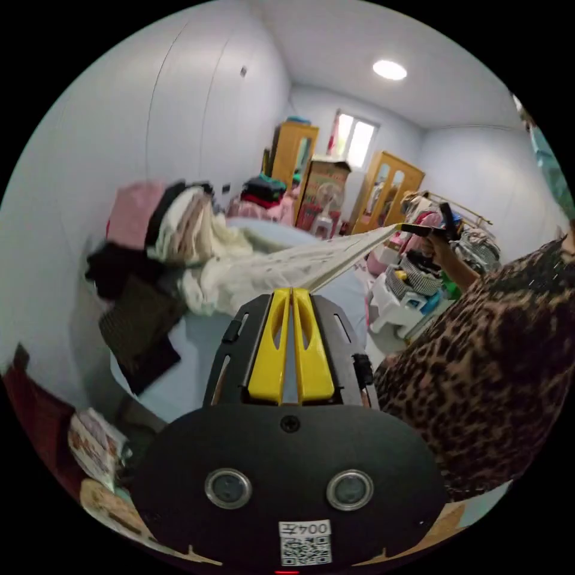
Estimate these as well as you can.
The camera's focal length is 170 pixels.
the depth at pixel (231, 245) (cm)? 90.6 cm
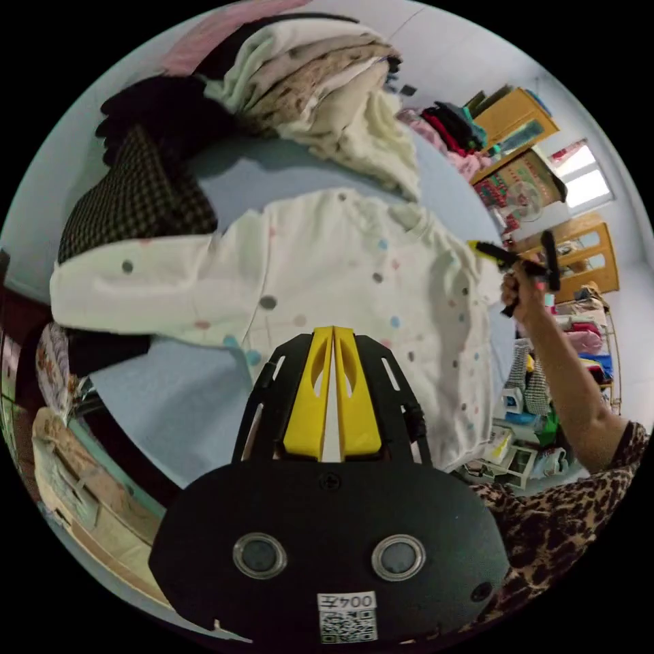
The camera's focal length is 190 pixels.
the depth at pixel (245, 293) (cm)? 24.1 cm
